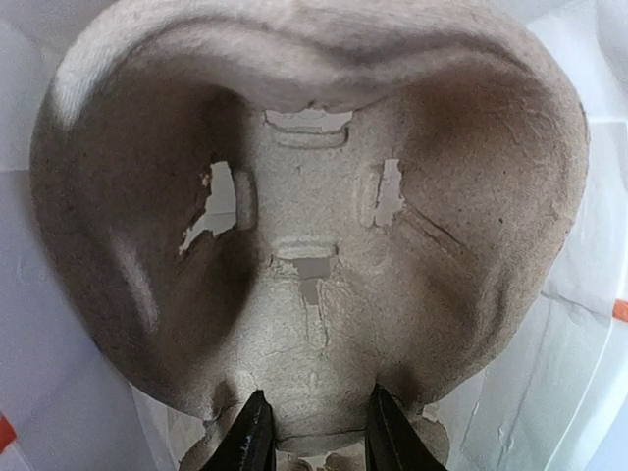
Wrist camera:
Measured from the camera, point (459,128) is 8.0 centimetres away.
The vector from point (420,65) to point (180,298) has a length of 8.4 centimetres.
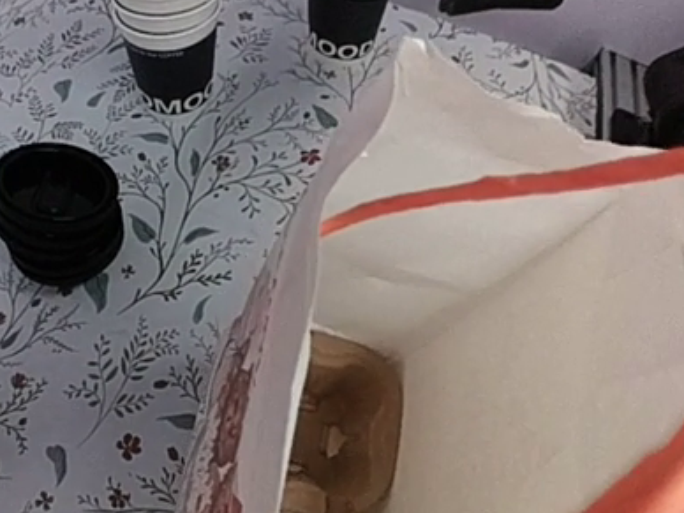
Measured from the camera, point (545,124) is 17.8 centimetres away.
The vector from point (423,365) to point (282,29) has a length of 42.7 centimetres.
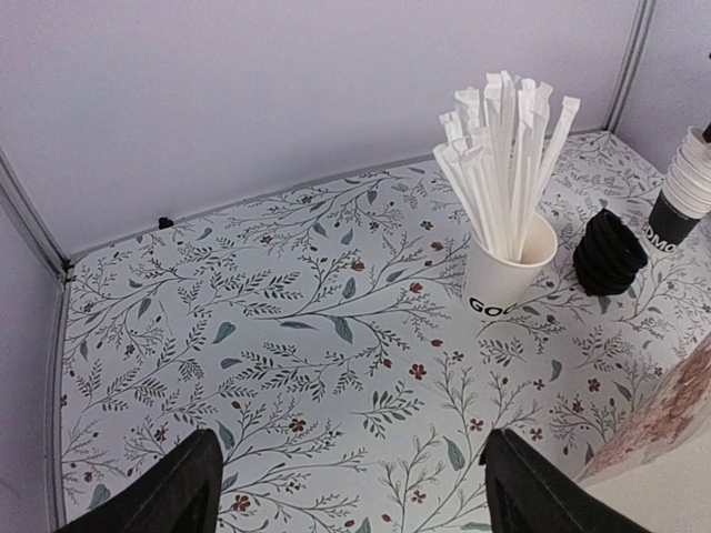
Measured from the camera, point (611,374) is 34.0 centimetres away.
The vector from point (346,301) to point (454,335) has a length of 12.5 centimetres.
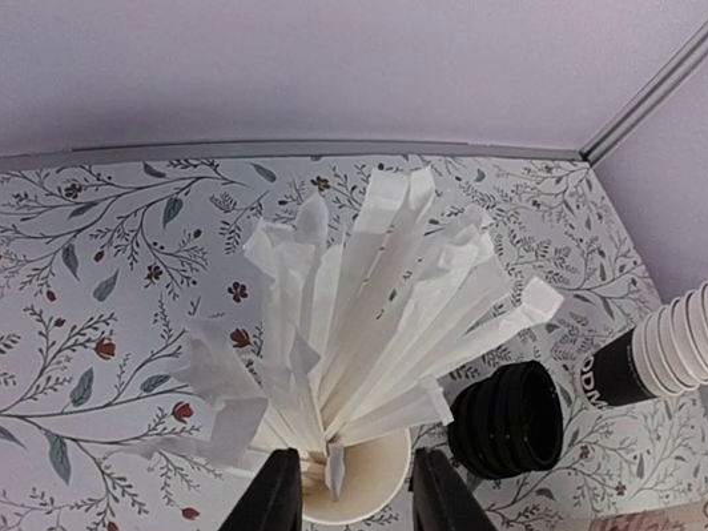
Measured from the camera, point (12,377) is 26.1 centimetres away.
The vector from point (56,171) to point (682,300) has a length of 57.8 centimetres.
